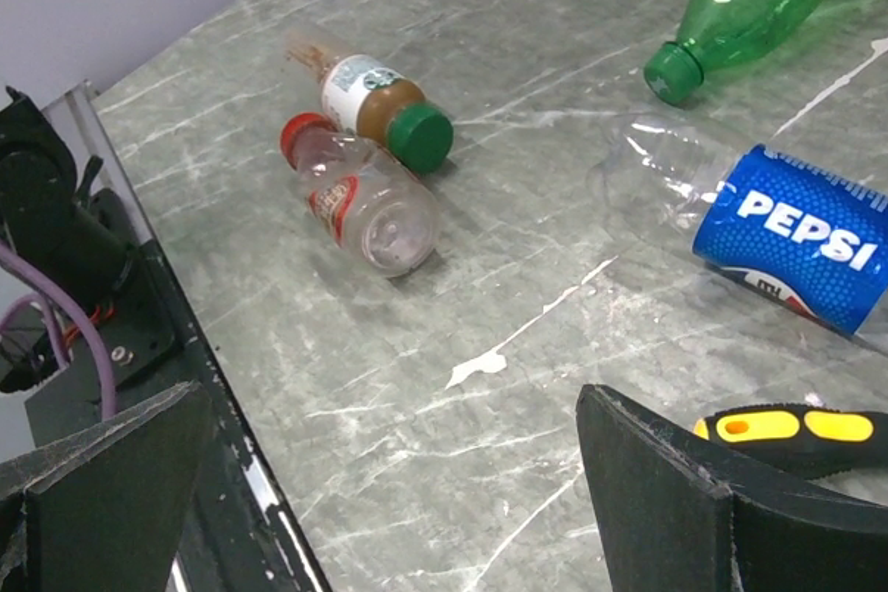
Ignoring the half of the frame that the translucent green plastic bottle at (x=751, y=5) is missing from, which half remains to look at, left or right?
a) right
b) left
-> a) right
A horizontal scan of the image sees the red-white labelled bottle at (x=373, y=206) before the translucent green plastic bottle at (x=751, y=5). At which edge, right or left, does the scan finish?
a) right
b) left
-> a) right
